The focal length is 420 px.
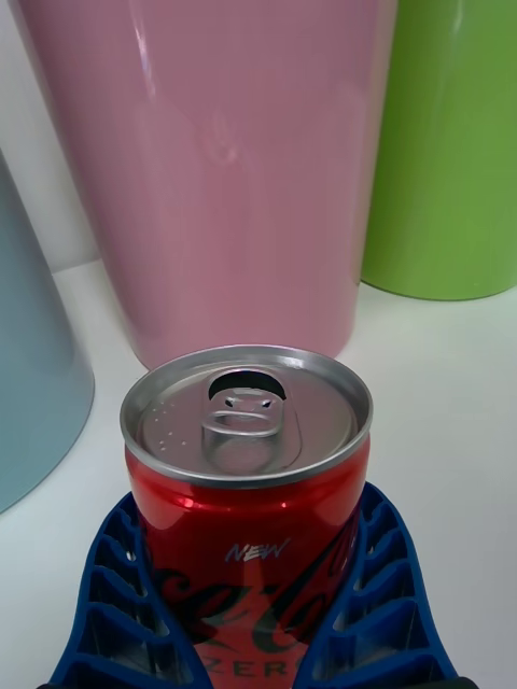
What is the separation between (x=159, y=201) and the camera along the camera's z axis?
163mm

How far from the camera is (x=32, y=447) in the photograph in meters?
0.185

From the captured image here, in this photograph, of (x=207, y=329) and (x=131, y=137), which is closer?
(x=131, y=137)

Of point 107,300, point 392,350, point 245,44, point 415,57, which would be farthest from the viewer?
point 107,300

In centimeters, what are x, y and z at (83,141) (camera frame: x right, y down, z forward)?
(-6.6, -7.8, 16.0)

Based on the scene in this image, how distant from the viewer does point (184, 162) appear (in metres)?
0.150

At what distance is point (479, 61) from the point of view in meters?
0.194

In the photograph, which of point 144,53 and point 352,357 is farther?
point 352,357

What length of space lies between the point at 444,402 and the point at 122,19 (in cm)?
20.8

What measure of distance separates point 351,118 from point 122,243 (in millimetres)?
108

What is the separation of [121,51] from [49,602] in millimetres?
193

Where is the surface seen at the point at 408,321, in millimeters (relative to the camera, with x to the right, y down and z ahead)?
(97, -16, 271)

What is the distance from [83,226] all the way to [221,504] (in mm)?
320

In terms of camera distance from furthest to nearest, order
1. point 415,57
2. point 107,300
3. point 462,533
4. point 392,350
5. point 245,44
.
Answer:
point 107,300 → point 392,350 → point 415,57 → point 462,533 → point 245,44

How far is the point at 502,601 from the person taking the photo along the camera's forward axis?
146 millimetres

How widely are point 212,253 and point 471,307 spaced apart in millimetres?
188

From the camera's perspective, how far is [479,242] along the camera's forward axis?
0.251m

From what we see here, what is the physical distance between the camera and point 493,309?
27.3 centimetres

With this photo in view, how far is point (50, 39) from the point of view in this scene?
0.453 ft

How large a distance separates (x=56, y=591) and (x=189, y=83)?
0.188 metres

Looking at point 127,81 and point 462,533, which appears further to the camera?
point 462,533

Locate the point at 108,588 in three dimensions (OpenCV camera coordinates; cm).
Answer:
(-3.5, 5.6, 9.8)

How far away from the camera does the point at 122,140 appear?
151mm
